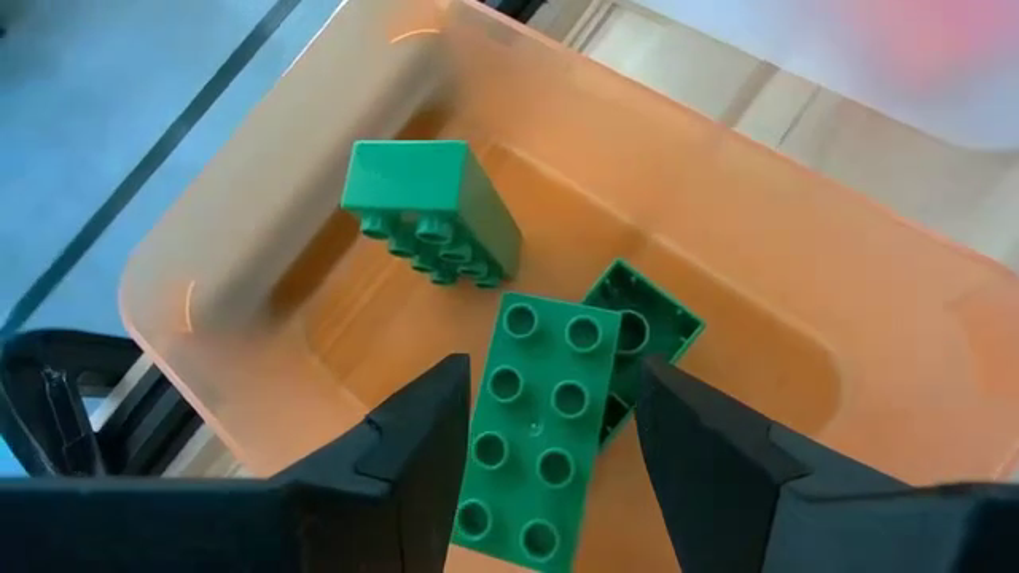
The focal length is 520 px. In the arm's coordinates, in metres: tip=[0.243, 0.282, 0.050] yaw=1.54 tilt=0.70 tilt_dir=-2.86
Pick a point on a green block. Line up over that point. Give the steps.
Green block: pixel (534, 430)
Where the gripper would land: (571, 389)
Offset right in the picture: about -0.010 m
Offset up in the picture: about -0.009 m
Picture right, in the arm's axes = (cos(yaw), sin(yaw)) = (cos(1.54), sin(1.54)) = (0.031, 1.000)
Picture up, in the arm's axes = (-sin(yaw), cos(yaw)) = (-1.000, 0.031)
Move = offset right * picture right + offset up * picture up = -0.010 * (0.031, 1.000) + (-0.009) * (-1.000, 0.031) = (0.009, -0.010) m
Target = tip + move = (0.243, 0.282) + (0.009, -0.010) = (0.252, 0.272) m
Length of the move = sqrt(0.009^2 + (-0.010)^2) = 0.013 m
Lined up before the move (within 0.02 m)? 0.013 < 0.02, so yes
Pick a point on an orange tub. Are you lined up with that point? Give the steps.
Orange tub: pixel (287, 239)
Where the gripper would land: (571, 389)
Offset right in the picture: about -0.101 m
Offset up in the picture: about 0.057 m
Picture right, in the arm's axes = (cos(yaw), sin(yaw)) = (cos(1.54), sin(1.54)) = (0.031, 1.000)
Picture up, in the arm's axes = (-sin(yaw), cos(yaw)) = (-1.000, 0.031)
Move = offset right * picture right + offset up * picture up = -0.101 * (0.031, 1.000) + 0.057 * (-1.000, 0.031) = (-0.060, -0.099) m
Target = tip + move = (0.243, 0.282) + (-0.060, -0.099) = (0.183, 0.183) m
Length of the move = sqrt((-0.060)^2 + (-0.099)^2) = 0.116 m
Lined up (within 0.02 m)? 0.116 >= 0.02, so no
